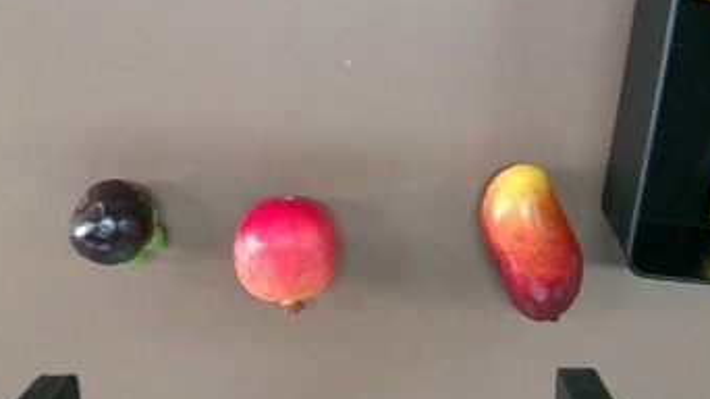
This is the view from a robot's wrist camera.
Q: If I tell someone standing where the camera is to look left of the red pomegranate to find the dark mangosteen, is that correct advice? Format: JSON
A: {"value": "yes"}
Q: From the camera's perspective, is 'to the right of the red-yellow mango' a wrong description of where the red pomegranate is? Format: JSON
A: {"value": "yes"}
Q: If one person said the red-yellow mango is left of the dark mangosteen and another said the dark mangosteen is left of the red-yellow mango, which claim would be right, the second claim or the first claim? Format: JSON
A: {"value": "the second claim"}
